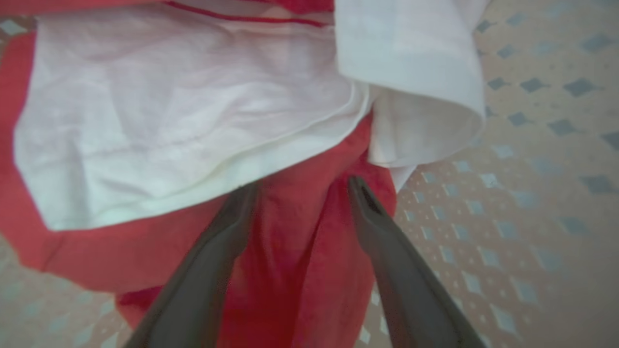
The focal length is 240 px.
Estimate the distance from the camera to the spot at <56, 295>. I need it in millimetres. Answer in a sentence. I'd say 107 millimeters.
